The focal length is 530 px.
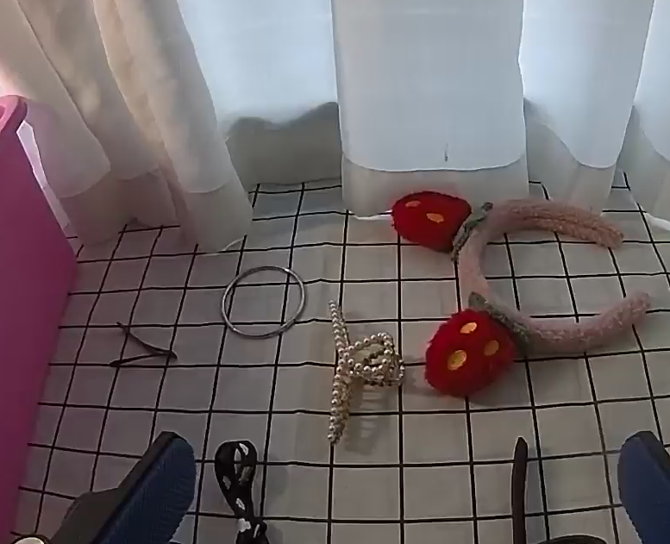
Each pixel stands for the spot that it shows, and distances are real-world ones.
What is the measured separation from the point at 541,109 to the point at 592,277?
0.486 feet

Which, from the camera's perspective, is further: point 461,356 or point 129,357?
point 129,357

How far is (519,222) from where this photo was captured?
44.2 centimetres

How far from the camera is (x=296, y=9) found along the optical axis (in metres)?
0.375

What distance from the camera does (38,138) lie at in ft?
1.394

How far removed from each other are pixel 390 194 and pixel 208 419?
236 millimetres

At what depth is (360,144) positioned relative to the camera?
15.98 inches

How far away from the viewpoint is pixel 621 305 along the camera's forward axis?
36.0 cm

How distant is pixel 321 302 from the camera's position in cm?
43.0

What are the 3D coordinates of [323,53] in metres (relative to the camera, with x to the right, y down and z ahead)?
(-0.013, -0.180, 0.412)

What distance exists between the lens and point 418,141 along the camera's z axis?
1.276 feet

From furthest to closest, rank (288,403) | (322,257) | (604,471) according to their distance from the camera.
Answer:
(322,257) > (288,403) > (604,471)

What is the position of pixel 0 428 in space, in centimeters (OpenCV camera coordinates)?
(-26.7, 11.4, 34.2)

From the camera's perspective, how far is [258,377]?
394 mm

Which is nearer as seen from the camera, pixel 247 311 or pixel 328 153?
pixel 247 311

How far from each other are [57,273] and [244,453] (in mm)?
263

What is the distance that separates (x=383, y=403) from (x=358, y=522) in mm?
89

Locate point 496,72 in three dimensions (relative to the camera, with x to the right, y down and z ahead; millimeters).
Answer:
(108, -141, 339)

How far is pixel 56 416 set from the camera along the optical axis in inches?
15.58

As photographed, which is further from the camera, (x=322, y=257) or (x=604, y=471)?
(x=322, y=257)

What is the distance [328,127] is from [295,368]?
221mm

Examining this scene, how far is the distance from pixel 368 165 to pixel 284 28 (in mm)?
132

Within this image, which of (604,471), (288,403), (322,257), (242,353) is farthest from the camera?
(322,257)
